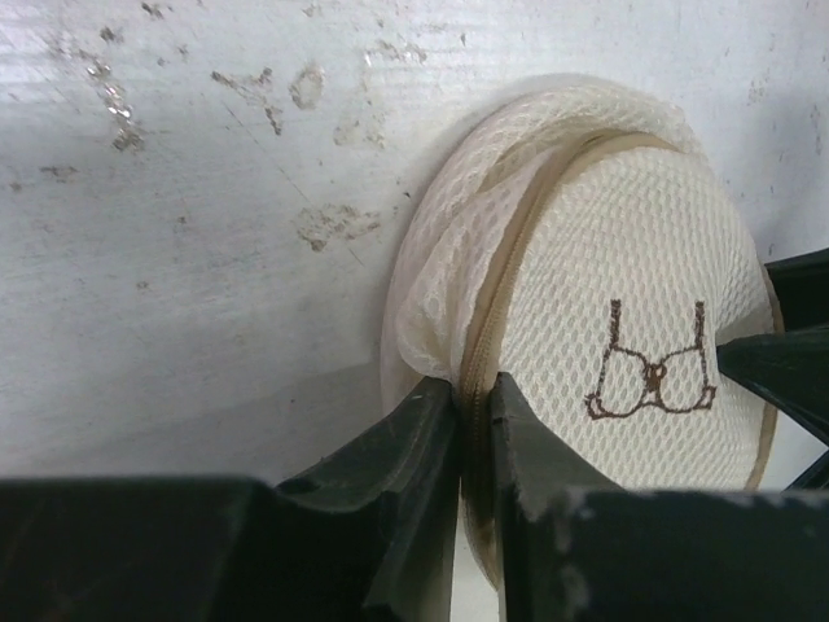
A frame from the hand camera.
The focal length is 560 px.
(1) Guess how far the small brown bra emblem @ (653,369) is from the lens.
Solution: 18.4 cm or so.
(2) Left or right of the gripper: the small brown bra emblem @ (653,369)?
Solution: Right, as far as I can tell.
